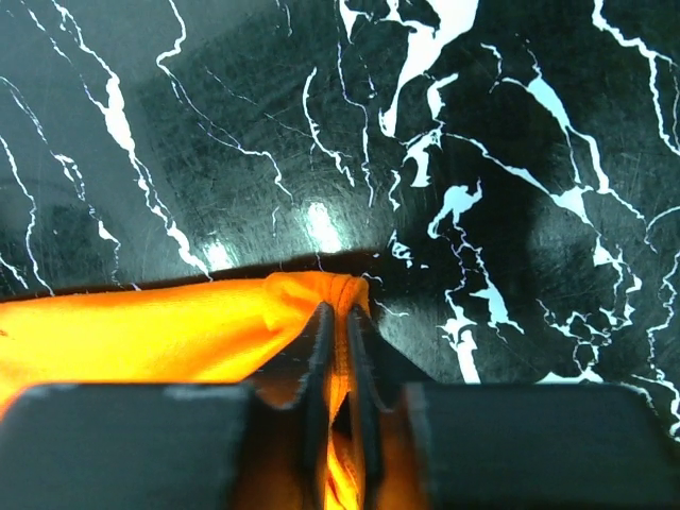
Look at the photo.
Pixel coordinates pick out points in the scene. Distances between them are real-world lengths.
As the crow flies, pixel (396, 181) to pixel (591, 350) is 0.09 meters.
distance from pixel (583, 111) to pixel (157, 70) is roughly 0.15 meters
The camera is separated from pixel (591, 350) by 0.14 meters.
